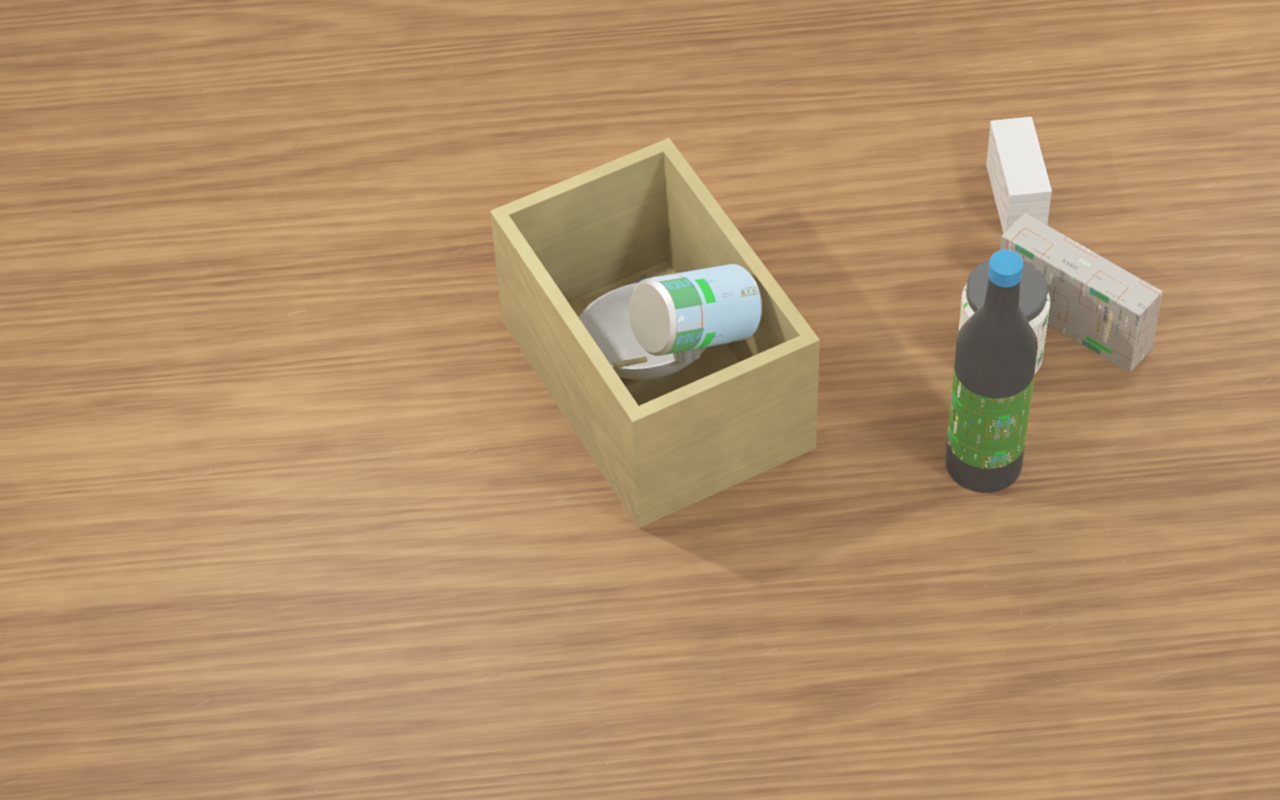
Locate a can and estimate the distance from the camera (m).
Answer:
(695, 309), 2.635 m

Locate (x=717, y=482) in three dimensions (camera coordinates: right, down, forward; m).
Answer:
(0.076, 0.081, 2.740)

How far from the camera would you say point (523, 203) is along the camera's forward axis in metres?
2.766

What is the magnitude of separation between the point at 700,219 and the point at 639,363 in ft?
0.529

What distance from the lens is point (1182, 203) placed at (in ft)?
9.739

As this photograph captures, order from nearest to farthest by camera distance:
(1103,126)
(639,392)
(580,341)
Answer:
(580,341) < (639,392) < (1103,126)

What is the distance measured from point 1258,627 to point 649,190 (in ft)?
2.431

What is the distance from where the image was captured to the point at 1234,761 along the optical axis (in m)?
2.550

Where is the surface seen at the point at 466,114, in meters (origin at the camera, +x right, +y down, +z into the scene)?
(-0.190, -0.313, 3.078)

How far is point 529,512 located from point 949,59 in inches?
29.84

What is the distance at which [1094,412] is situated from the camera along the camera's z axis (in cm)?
280.0

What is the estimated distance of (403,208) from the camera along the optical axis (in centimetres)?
299.5

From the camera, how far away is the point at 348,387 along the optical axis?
2.847m

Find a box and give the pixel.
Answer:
(1089,293)

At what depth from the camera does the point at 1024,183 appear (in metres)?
2.900

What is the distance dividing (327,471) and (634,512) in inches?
12.36

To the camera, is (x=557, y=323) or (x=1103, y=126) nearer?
(x=557, y=323)

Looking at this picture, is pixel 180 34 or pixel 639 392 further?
pixel 180 34

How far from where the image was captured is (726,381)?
2.623 m
